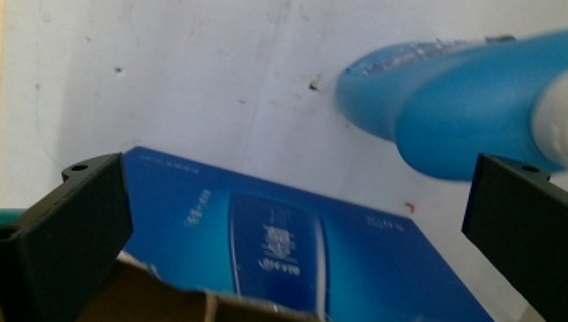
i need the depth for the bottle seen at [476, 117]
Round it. 5 inches
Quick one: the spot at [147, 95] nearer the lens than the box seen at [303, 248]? no
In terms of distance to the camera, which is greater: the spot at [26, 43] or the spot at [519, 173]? the spot at [26, 43]
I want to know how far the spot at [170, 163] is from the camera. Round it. 11 inches
